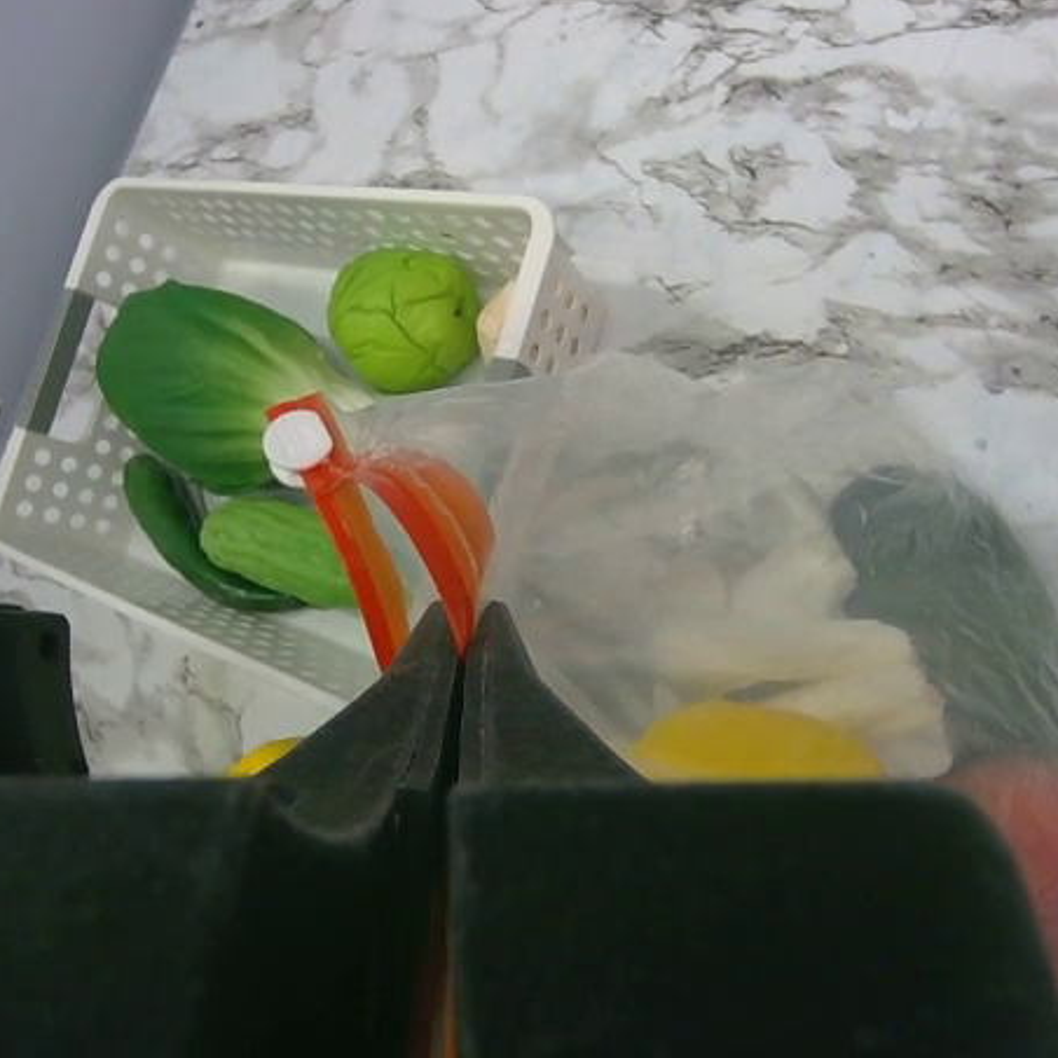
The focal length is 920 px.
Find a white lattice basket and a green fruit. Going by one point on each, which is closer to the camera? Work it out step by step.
White lattice basket: at (272, 244), depth ≈ 50.5 cm
Green fruit: at (401, 314), depth ≈ 40.1 cm
Compare the depths: 40.1 < 50.5
Closer to the camera: green fruit
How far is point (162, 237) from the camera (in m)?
0.520
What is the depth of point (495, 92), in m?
0.486
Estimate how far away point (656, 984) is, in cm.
2.9
